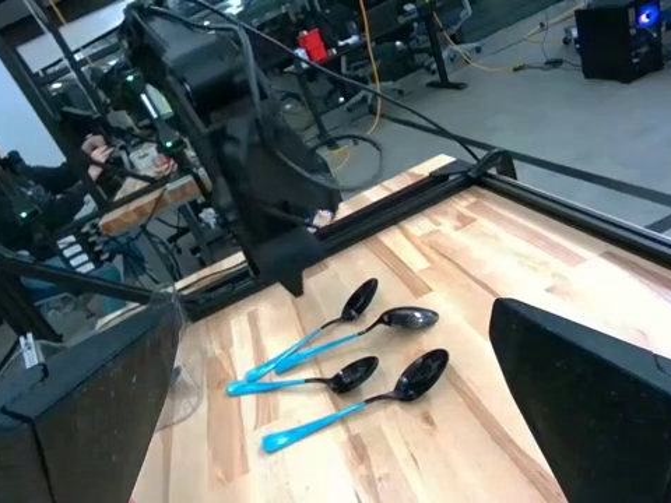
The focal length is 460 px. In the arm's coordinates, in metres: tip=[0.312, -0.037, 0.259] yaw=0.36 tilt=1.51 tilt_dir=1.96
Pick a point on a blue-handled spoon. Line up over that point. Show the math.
Blue-handled spoon: at (424, 370)
Where the gripper would land: below the picture
Offset right in the picture ≈ 0.003 m
Offset up in the picture ≈ 0.256 m
Picture right, in the arm's axes = (cos(yaw), sin(yaw)) = (cos(0.36), sin(0.36)) = (0.936, 0.352)
Picture up, in the arm's axes = (-sin(yaw), cos(yaw)) = (-0.352, 0.936)
Move = offset right * picture right + offset up * picture up = 0.003 * (0.936, 0.352) + 0.256 * (-0.352, 0.936) = (-0.087, 0.241) m
New position = tip + move = (0.312, -0.037) + (-0.087, 0.241) = (0.225, 0.204) m
Distance to move = sqrt((-0.087)^2 + 0.241^2) = 0.256 m
Lined up before moving (within 0.02 m)? 0.256 >= 0.02, so no
